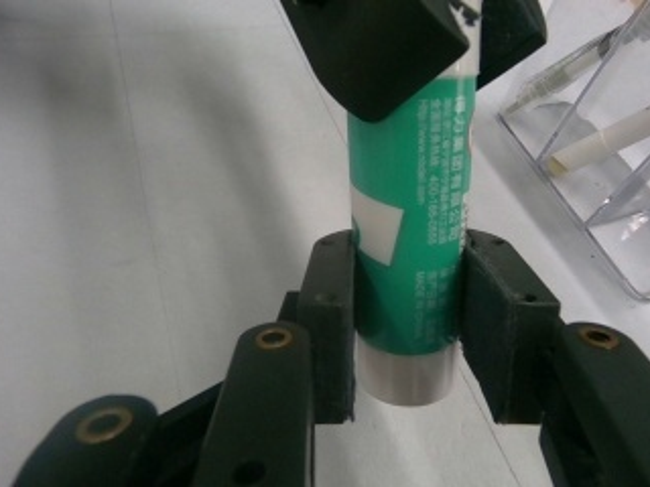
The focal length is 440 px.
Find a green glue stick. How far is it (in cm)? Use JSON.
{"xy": [409, 149], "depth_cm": 7.9}
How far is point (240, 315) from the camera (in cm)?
15.6
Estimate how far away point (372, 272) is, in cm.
9.2
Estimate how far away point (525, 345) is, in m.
0.07
